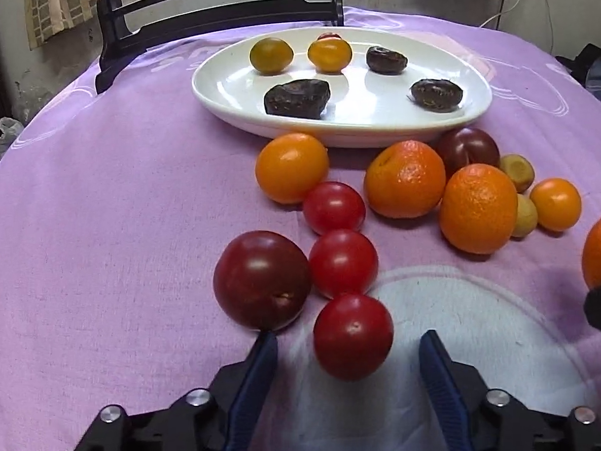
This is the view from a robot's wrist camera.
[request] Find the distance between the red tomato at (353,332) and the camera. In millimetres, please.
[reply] About 103 mm.
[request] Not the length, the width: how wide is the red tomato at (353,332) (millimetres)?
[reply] About 28 mm.
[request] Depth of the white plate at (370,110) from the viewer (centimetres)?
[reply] About 22.4 cm.
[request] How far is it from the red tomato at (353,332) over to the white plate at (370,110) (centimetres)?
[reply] About 18.7 cm.
